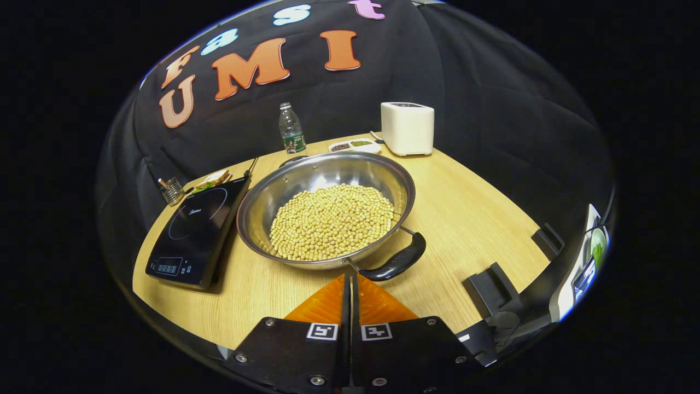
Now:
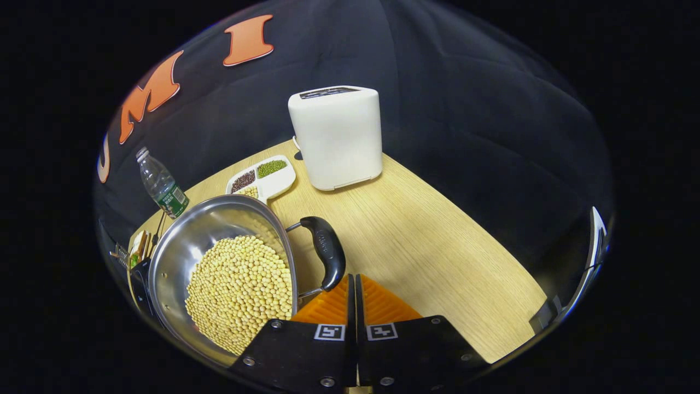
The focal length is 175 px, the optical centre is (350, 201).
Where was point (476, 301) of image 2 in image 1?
[479, 205]
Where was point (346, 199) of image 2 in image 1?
[412, 162]
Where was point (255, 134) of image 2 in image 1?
[342, 125]
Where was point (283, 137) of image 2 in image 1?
[363, 131]
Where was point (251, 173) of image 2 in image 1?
[346, 144]
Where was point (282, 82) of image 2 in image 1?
[366, 91]
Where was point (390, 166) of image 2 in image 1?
[437, 152]
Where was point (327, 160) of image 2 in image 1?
[406, 138]
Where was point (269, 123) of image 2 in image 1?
[353, 119]
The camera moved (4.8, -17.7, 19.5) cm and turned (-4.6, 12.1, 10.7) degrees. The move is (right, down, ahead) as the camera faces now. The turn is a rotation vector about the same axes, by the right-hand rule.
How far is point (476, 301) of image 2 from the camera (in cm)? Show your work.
Same point in image 1: (479, 205)
Lens distortion: too large to triangulate
Depth: about 12.1 cm
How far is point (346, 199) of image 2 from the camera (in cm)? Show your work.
Same point in image 1: (412, 162)
Lens distortion: too large to triangulate
Depth: about 26.3 cm
